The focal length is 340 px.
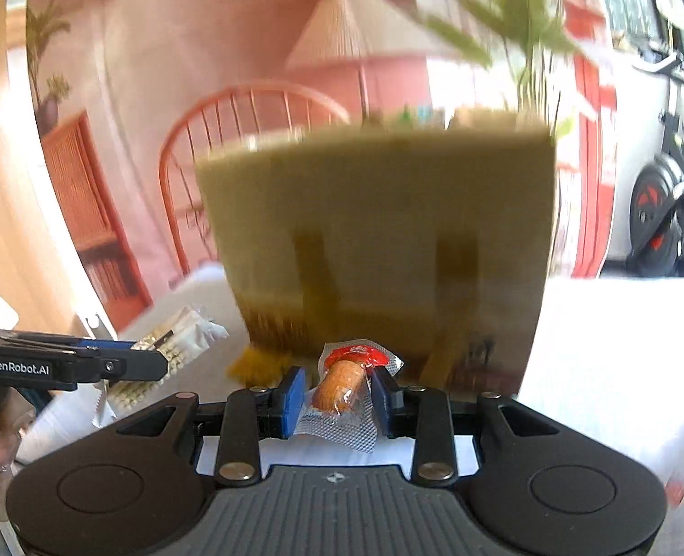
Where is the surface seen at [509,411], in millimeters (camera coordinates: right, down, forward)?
(45, 35, 77)

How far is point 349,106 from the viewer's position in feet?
1.607

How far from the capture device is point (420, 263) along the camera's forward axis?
22.4 centimetres

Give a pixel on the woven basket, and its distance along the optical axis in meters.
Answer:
(383, 225), 0.222 meters

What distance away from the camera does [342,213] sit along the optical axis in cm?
23.1

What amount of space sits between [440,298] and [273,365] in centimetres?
18.8

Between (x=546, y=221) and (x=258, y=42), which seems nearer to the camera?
(x=546, y=221)

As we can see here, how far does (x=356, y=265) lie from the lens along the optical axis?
0.814 feet

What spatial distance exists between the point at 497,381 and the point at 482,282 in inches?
3.73

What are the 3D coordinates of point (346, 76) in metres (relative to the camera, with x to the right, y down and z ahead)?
(0.009, -0.317, 0.464)

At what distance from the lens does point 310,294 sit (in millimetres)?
285

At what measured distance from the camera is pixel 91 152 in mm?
524

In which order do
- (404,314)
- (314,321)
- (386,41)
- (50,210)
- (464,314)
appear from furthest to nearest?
(50,210) > (386,41) > (314,321) > (404,314) > (464,314)

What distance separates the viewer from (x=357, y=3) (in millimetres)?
396

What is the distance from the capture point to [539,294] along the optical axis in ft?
0.649

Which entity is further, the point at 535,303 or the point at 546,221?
the point at 535,303

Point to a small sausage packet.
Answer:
(345, 381)

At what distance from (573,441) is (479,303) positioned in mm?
170

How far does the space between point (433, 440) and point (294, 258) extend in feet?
0.728
